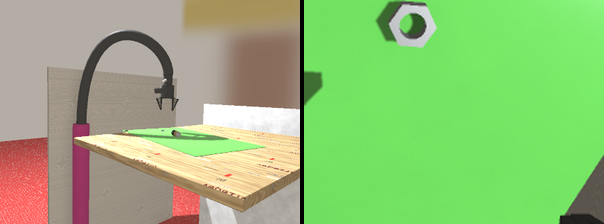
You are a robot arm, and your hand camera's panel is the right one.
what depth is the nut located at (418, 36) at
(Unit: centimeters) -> 19 cm
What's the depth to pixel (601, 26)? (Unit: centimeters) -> 21 cm
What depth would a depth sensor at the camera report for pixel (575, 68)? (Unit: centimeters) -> 21 cm
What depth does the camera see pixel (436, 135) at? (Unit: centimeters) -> 22 cm
